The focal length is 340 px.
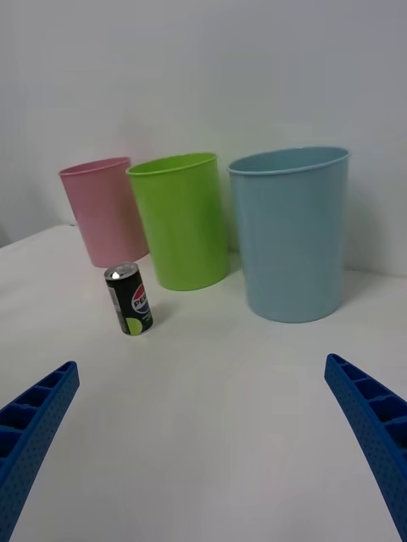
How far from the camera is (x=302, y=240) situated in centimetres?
42.2

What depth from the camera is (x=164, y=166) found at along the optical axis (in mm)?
656

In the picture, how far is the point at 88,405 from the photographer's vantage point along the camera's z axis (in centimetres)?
40.9

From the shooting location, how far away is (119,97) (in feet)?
2.412

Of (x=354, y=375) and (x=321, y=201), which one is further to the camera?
(x=321, y=201)

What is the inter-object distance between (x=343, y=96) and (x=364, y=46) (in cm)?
6.3

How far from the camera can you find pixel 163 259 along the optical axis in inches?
23.90

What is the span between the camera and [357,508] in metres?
0.264

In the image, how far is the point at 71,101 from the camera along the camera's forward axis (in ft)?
2.727

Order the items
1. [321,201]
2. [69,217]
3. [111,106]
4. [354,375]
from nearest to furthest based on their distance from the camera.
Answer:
[354,375] < [321,201] < [111,106] < [69,217]

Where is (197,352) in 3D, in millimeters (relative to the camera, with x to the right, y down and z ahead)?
(-3, 110, 464)

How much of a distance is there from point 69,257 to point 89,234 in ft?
0.560

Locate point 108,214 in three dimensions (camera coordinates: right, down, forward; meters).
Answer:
(-0.199, -0.128, 0.724)

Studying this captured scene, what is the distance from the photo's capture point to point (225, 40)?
1.779 ft

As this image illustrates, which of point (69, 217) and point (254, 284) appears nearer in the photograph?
point (254, 284)

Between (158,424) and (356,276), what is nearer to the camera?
(158,424)

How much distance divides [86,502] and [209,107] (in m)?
0.620

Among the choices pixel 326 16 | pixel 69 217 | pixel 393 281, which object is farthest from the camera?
pixel 69 217

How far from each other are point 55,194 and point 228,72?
0.753 meters

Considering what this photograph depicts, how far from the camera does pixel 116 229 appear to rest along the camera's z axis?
744 mm

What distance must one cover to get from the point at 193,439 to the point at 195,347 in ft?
0.481

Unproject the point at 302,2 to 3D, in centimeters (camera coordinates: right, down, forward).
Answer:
(14.2, -37.7, 45.7)

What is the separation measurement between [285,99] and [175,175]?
21.6 centimetres
